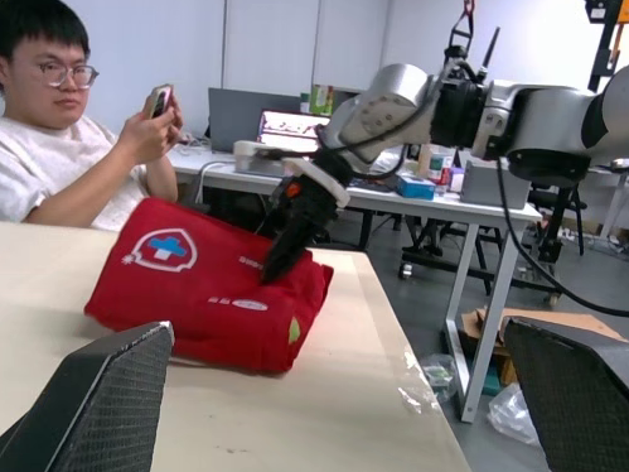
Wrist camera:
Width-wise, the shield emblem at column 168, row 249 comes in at 53 millimetres.
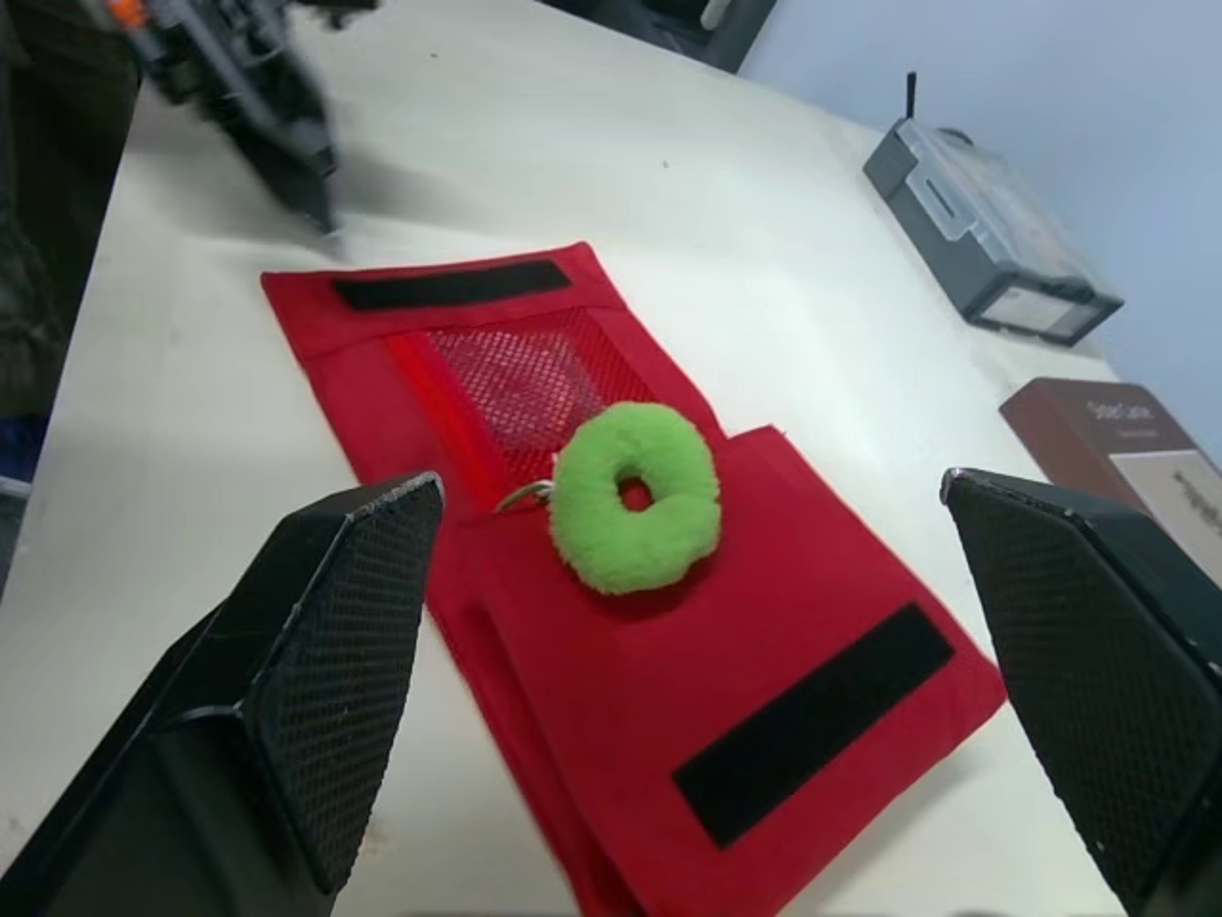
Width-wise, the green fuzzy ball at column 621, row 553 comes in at 55 millimetres.
